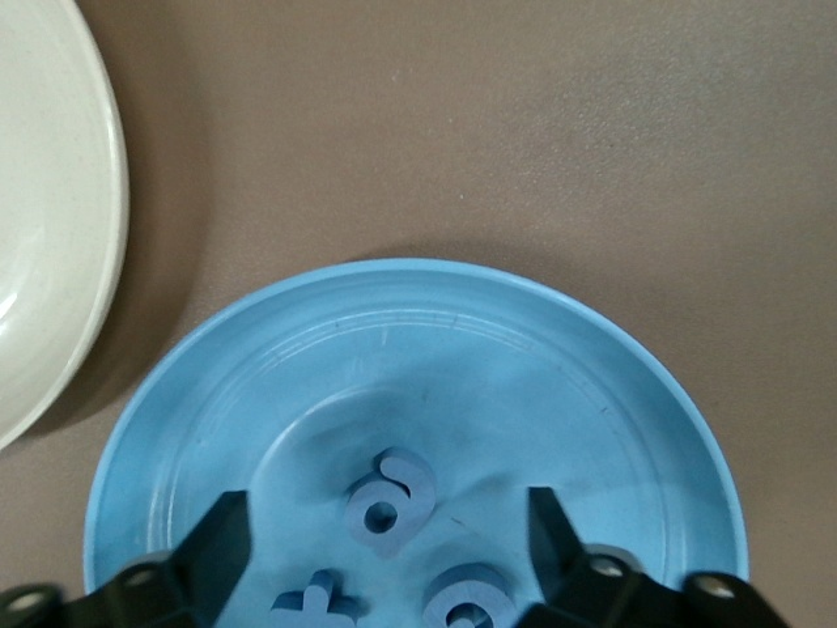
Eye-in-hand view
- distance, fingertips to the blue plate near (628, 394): 8.2 cm
